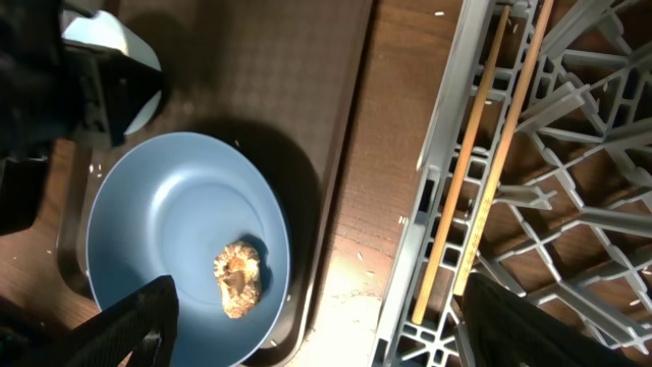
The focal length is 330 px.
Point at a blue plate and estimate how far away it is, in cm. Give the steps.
Location: (186, 199)
Edges: (105, 180), (278, 315)
Size in the image = sqrt((278 - 105)^2 + (315 - 180)^2) = 219 px
Physical size ≈ 19.2 cm
Distance from the camera = focal length * physical size / size in the image = 330 * 19.2 / 219 = 28.9 cm
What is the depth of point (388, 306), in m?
0.18
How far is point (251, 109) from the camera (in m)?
0.31
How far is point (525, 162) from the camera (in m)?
0.24
